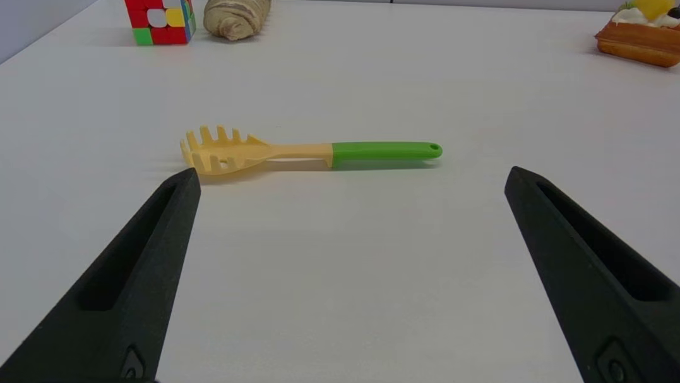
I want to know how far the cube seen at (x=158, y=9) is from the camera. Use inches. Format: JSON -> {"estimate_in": 16.5}
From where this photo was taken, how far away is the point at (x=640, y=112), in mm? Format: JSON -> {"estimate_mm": 364}
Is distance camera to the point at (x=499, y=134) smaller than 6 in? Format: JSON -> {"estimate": false}
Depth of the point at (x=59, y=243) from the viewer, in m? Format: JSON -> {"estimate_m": 0.220}
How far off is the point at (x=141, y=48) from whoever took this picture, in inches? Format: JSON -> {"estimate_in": 17.0}
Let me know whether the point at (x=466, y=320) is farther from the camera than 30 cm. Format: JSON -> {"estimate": false}
